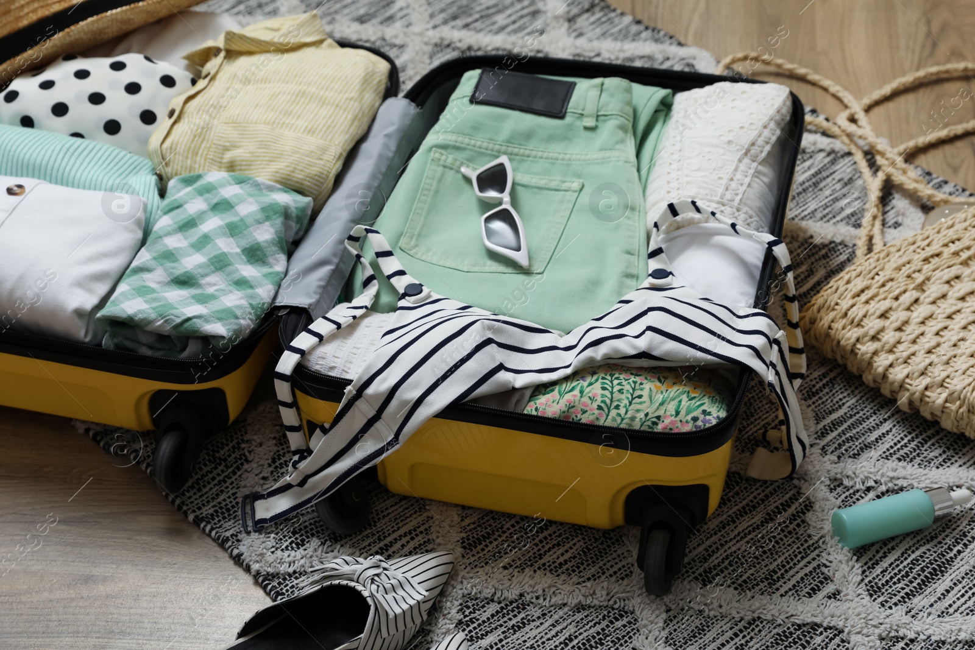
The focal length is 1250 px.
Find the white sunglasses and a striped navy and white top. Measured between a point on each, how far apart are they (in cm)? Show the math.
White sunglasses: pixel (503, 216), depth ≈ 127.1 cm
Striped navy and white top: pixel (515, 357), depth ≈ 115.1 cm
Gap across the image ≈ 14.1 cm
Depth gap = 127.1 - 115.1 = 12.0 cm
Distance = √(gap across the image² + depth gap²) = √(14.1² + 12.0²) = 18.5 cm
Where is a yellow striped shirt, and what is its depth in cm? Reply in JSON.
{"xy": [272, 106], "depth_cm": 134.1}
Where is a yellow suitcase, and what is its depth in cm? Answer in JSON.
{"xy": [537, 441], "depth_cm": 112.0}
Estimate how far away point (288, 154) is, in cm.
130.5
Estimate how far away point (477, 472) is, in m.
1.171
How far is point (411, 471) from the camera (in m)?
1.195
